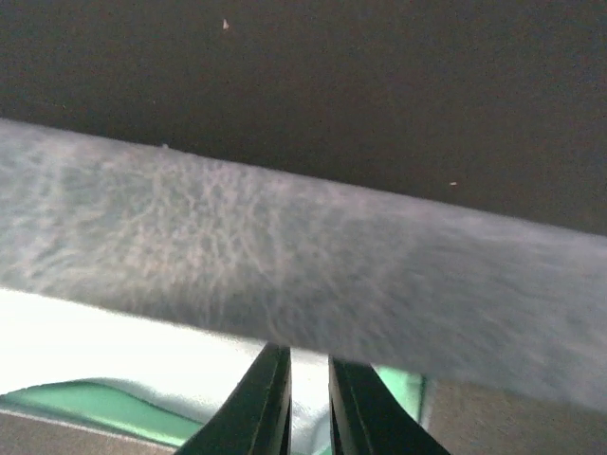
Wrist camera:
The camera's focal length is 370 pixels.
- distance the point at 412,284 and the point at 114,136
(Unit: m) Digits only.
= 0.115
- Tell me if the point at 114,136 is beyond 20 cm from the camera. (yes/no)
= no
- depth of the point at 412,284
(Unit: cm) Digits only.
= 3.5
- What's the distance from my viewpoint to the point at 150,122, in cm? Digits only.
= 11.7
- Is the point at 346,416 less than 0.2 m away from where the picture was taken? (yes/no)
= yes
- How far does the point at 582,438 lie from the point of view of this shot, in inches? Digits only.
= 4.6
